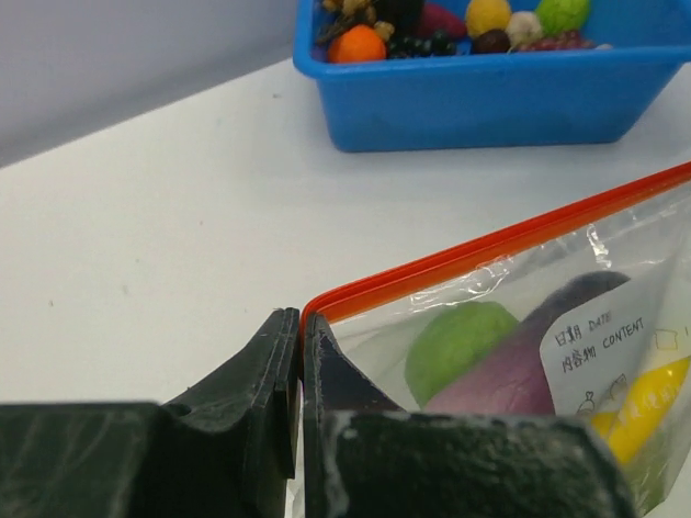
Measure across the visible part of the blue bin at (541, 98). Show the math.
True span ~ 34.3 cm
Opposite edges: (305, 75), (673, 75)
Span in pixels = 673 - 305 = 368 px
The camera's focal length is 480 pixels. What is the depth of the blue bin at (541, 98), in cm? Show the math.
Distance = focal length * true span / span in pixels = 480 * 34.3 / 368 = 44.7 cm
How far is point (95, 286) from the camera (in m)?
0.471
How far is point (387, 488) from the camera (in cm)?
3.1
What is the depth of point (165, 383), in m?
0.406
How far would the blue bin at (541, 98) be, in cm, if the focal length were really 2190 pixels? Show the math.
Distance = focal length * true span / span in pixels = 2190 * 34.3 / 368 = 204.1 cm
